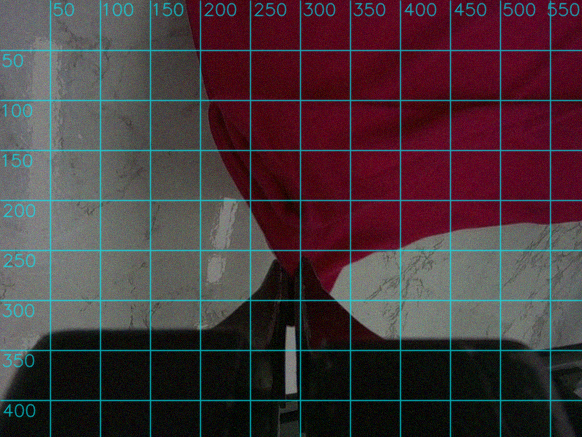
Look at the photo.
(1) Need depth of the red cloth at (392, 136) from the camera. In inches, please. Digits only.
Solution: 8.7
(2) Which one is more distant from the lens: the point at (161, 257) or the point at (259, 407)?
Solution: point at (161, 257)
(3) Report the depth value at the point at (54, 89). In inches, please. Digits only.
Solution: 6.1
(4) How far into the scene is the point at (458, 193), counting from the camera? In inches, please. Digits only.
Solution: 10.7
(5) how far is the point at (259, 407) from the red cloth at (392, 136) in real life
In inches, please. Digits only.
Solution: 7.8
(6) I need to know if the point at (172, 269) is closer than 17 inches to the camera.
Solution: yes
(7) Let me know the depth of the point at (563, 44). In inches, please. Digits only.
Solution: 10.4
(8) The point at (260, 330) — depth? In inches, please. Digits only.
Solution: 3.0
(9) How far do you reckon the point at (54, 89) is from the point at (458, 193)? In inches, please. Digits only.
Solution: 10.3
